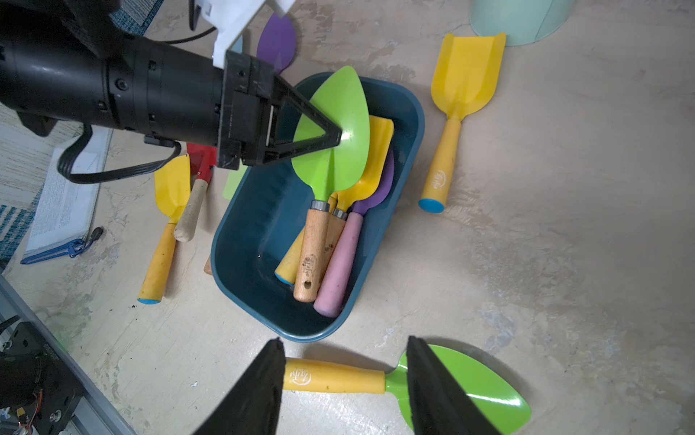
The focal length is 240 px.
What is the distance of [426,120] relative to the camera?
11.92 inches

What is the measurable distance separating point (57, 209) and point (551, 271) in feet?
2.59

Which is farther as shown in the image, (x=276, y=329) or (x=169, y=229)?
(x=169, y=229)

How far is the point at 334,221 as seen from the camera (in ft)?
0.88

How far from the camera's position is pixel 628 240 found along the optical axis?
0.703 feet

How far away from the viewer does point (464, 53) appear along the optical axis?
0.30m

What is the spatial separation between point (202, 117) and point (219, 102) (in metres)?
0.01

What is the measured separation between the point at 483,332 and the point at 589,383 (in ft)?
0.26

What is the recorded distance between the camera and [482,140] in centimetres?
27.5

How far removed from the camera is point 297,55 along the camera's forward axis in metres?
0.39

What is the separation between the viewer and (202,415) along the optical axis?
0.937ft

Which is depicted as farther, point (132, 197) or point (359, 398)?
point (132, 197)

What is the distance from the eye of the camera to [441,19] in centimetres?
33.6

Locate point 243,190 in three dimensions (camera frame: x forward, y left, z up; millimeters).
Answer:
(270, 110, 26)

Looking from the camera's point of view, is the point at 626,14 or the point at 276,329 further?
the point at 626,14

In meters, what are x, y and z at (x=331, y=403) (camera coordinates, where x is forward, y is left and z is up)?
(0.249, 0.012, -0.178)

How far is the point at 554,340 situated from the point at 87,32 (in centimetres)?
37.6

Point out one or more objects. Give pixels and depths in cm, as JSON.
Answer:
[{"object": "dark teal storage box", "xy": [241, 240], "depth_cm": 28.3}, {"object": "green shovel", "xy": [338, 110], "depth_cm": 22.4}, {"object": "yellow handle", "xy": [338, 377], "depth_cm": 23.1}]
